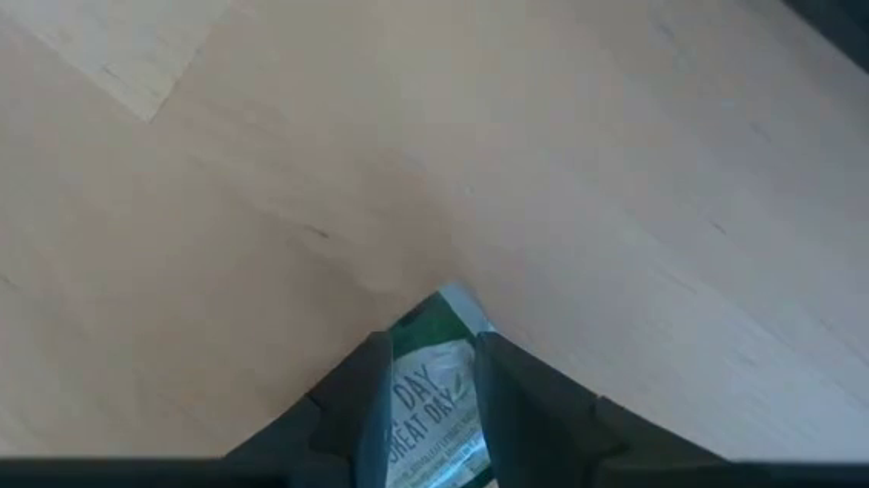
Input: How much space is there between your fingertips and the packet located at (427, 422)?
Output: 1.4 cm
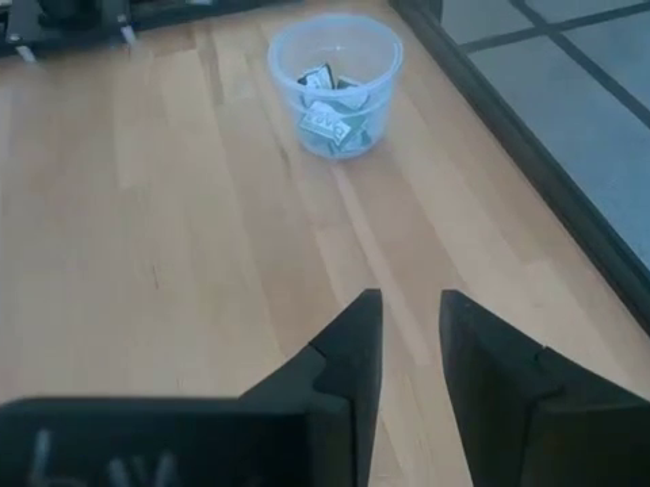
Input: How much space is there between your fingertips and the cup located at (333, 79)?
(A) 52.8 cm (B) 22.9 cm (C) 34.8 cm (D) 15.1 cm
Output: (C)
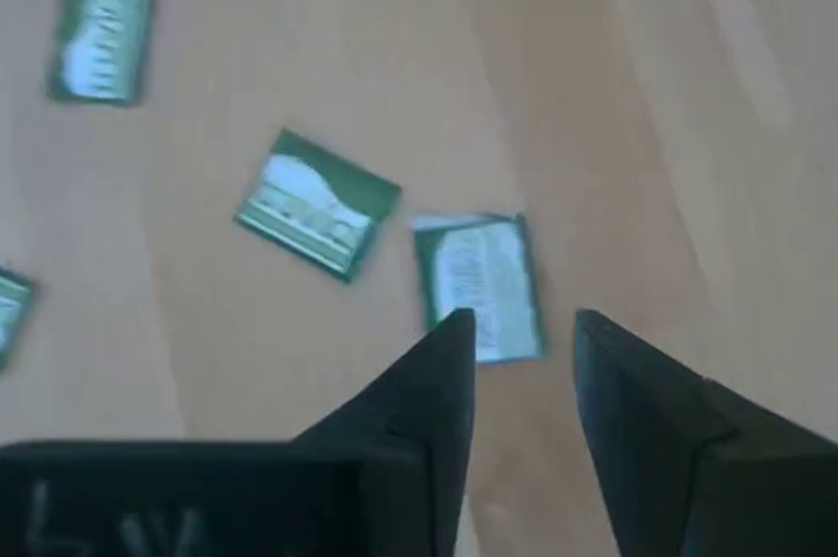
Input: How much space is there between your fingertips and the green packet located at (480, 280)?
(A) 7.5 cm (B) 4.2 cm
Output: (A)
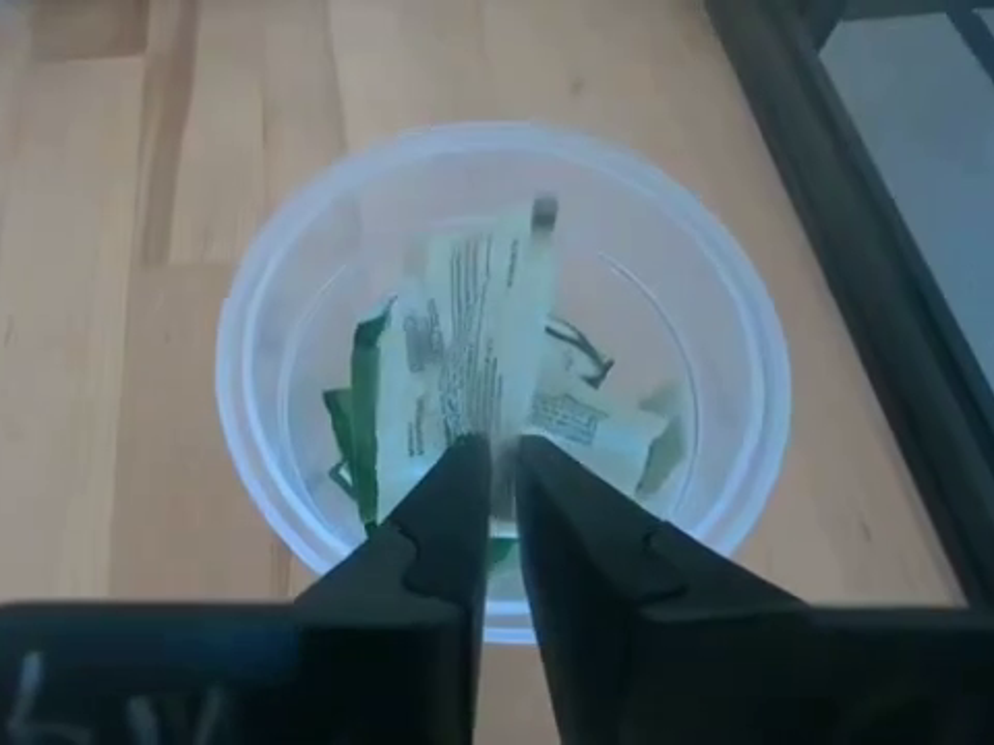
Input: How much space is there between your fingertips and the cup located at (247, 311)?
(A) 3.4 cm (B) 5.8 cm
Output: (B)
